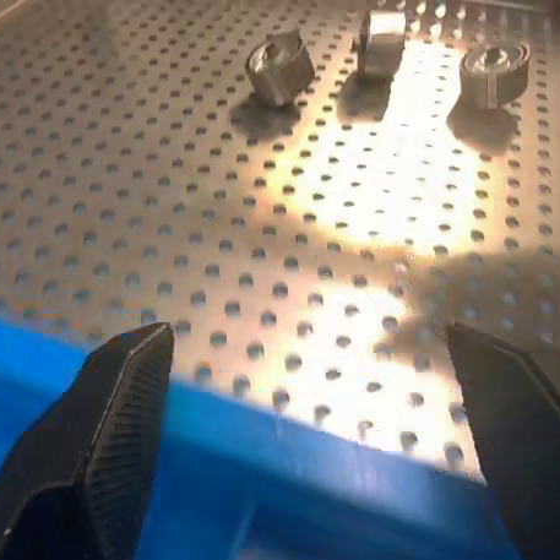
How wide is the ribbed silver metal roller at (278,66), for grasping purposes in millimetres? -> For the ribbed silver metal roller at (278,66), the width is 35 millimetres.
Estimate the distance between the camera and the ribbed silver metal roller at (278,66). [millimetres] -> Along the camera's viewing axis, the ribbed silver metal roller at (278,66) is 261 millimetres out.
